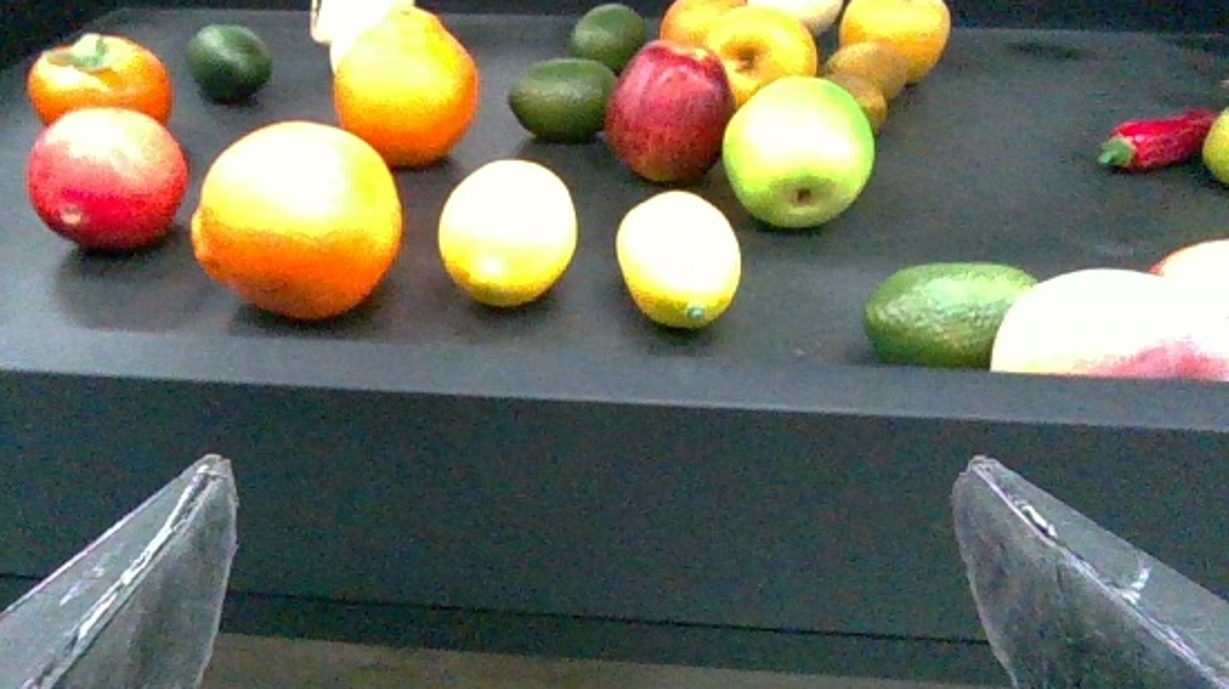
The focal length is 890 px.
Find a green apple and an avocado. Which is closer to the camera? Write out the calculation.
Green apple: at (795, 148), depth ≈ 49.5 cm
Avocado: at (946, 313), depth ≈ 37.2 cm
Compare the depths: 37.2 < 49.5
Closer: avocado
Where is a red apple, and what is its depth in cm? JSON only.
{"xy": [668, 110], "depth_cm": 54.2}
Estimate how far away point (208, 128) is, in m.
0.651
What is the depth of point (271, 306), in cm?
41.5
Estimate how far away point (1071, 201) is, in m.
0.564
